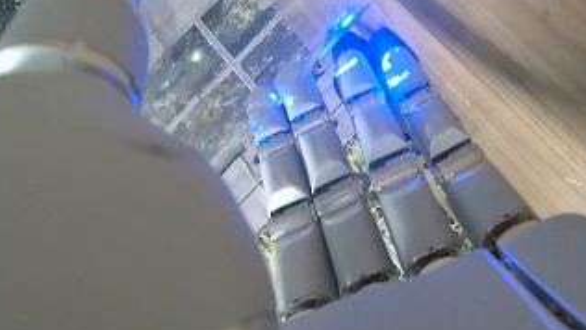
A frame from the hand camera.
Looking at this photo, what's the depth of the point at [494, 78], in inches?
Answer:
6.4
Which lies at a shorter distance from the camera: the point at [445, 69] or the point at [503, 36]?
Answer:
point at [503, 36]
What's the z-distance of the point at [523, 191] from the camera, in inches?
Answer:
8.5
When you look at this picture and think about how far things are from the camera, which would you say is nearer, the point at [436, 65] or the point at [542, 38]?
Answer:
point at [542, 38]
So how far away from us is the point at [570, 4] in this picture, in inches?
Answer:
3.9
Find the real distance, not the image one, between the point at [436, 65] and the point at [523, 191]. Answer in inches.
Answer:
3.2
